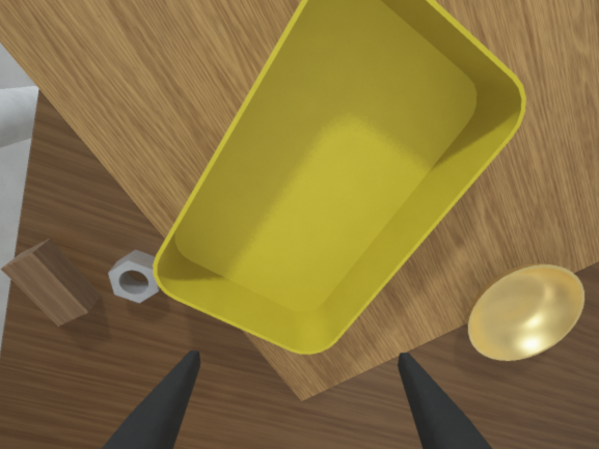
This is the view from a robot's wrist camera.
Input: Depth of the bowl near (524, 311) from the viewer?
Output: 38.5 cm
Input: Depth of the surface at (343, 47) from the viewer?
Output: 26.9 cm
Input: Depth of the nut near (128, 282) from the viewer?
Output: 33.0 cm
